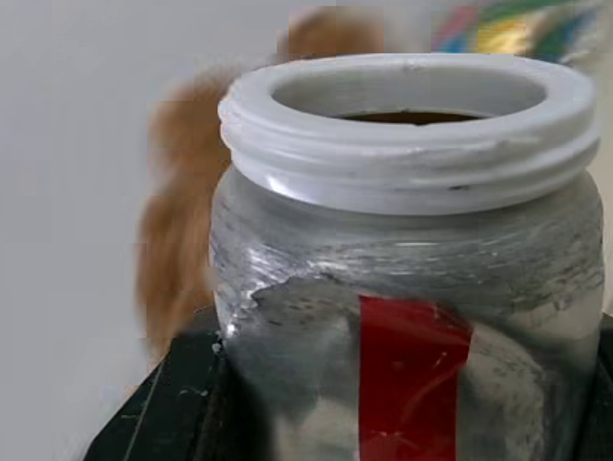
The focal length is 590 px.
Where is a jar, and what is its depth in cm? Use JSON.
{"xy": [407, 356], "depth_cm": 6.0}
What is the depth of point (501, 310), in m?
0.06
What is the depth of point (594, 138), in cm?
6.1
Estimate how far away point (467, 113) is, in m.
0.07
